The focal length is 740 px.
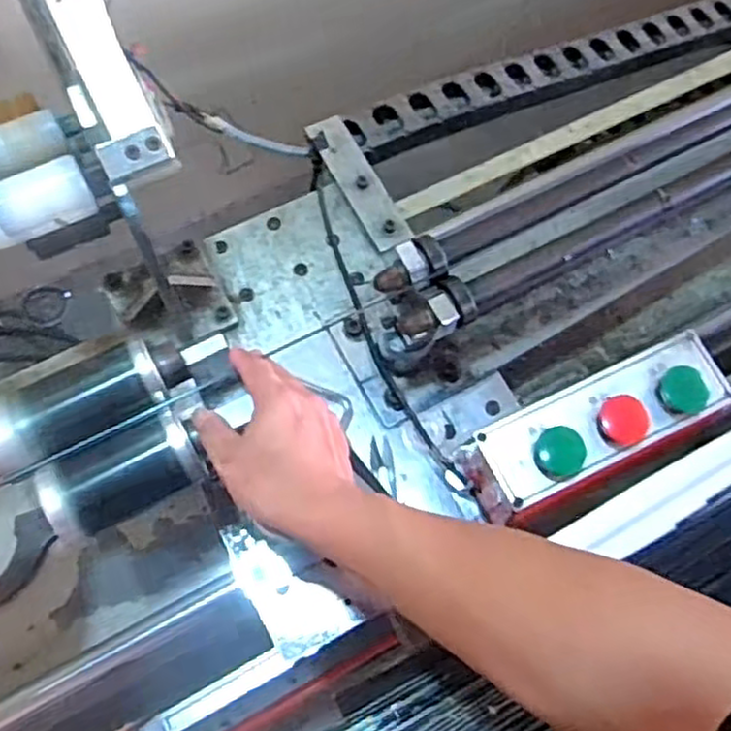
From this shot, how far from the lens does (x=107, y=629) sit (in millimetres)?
706

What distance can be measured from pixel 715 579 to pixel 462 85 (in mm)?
583

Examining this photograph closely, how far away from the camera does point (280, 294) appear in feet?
2.395

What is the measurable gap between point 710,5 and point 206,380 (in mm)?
910

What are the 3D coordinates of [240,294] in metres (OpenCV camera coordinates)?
(-0.122, -0.069, 0.725)

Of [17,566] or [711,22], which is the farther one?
[711,22]

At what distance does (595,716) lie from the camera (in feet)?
1.060

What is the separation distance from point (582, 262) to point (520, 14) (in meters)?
0.850

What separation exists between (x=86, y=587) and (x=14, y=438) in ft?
0.890

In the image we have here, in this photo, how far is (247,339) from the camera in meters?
0.705

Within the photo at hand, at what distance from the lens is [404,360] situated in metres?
0.677

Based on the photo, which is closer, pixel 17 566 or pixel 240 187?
pixel 17 566

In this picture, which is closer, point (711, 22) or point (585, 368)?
point (585, 368)

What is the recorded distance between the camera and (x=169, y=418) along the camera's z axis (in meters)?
0.505

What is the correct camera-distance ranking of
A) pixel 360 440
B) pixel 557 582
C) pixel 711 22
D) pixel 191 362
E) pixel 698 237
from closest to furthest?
pixel 557 582 → pixel 191 362 → pixel 360 440 → pixel 698 237 → pixel 711 22

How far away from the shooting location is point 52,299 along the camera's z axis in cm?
148.2

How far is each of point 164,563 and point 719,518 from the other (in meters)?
0.532

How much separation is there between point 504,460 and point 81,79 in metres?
0.411

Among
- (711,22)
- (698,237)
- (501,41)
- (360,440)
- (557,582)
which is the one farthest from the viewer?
(501,41)

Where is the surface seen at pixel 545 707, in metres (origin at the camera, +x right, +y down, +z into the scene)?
(0.083, 0.157, 0.341)

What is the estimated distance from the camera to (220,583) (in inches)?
28.51

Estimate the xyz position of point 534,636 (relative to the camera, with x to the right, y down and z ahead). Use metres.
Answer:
(0.077, 0.123, 0.336)

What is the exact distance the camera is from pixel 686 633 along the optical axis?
0.310 m
